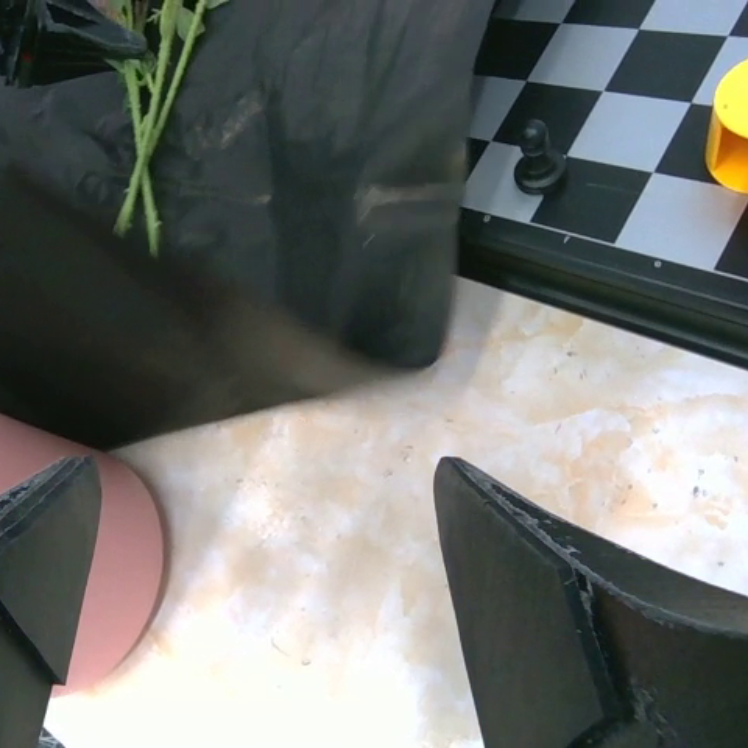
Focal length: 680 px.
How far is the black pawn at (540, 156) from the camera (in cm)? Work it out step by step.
Real size ≈ 3.0 cm
Edges: (540, 122), (540, 194)
Size in pixels = 194 - 122 = 72 px
Distance = focal length · real size / size in pixels = 680 · 3.0 / 72 = 28.3 cm
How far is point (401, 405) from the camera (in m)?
0.318
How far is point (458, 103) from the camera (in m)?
0.280
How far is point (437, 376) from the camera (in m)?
0.316
